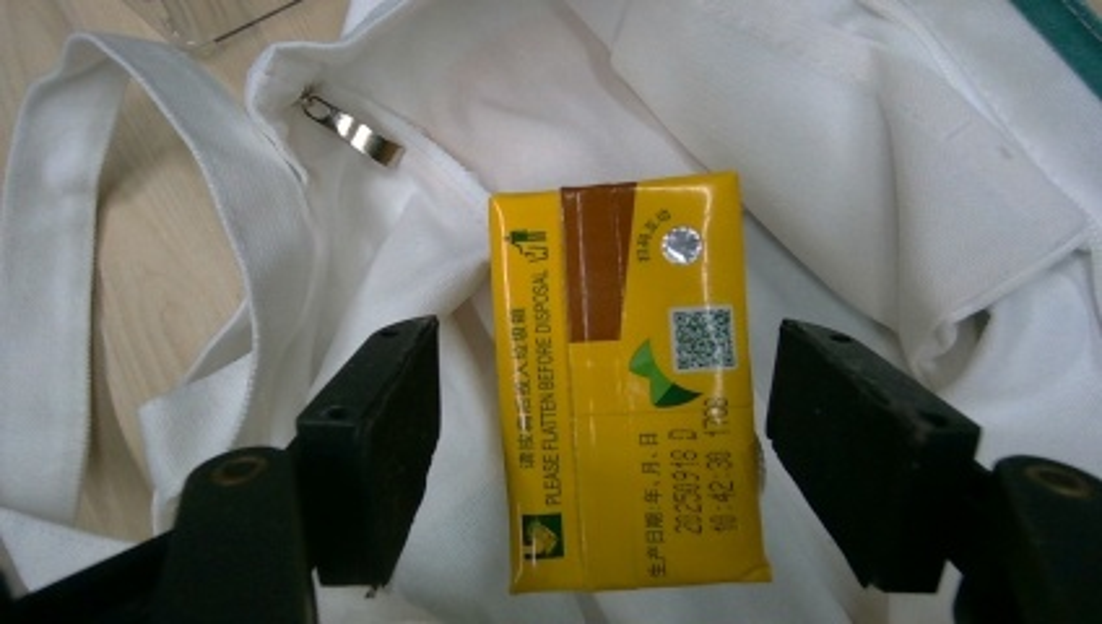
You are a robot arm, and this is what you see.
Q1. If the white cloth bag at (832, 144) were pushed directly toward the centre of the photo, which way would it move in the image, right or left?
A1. left

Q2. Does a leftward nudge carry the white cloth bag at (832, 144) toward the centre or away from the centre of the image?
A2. toward the centre

